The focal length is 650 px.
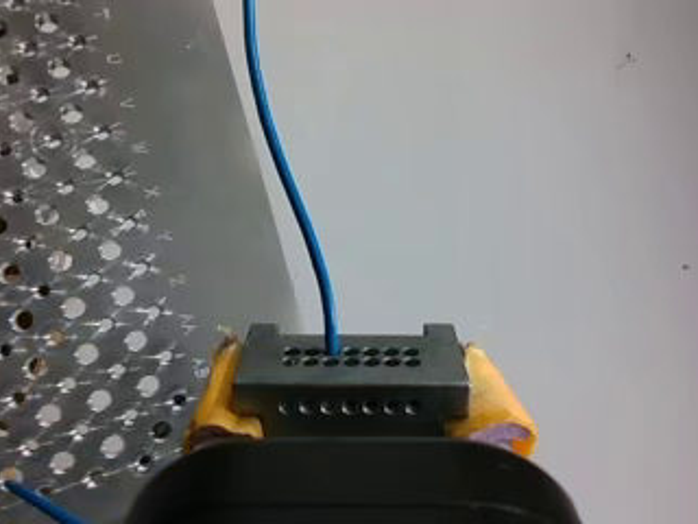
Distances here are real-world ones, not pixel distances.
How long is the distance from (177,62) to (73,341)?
13.0 centimetres

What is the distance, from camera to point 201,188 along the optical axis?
11.56 inches

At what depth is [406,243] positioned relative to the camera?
0.341m

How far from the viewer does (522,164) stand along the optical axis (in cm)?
37.0

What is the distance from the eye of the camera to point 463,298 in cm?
35.0

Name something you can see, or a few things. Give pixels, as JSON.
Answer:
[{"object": "blue cable", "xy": [297, 197]}, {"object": "black connector", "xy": [352, 370]}]

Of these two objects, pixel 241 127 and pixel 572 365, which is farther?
pixel 572 365

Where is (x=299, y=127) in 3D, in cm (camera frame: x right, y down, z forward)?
(-2.4, -6.6, 32.5)

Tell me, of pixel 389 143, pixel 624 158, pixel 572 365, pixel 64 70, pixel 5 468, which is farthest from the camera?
pixel 624 158

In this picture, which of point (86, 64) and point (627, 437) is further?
point (627, 437)

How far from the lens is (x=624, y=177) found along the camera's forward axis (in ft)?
1.314

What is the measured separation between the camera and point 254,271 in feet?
0.975

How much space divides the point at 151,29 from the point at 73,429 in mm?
175

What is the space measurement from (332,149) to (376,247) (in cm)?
5.4

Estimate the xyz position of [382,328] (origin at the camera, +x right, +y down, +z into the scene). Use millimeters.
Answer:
(17, 34, 336)

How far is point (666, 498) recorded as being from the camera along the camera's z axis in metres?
0.390

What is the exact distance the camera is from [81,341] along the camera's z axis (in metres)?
0.271

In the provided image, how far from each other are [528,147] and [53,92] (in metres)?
0.245
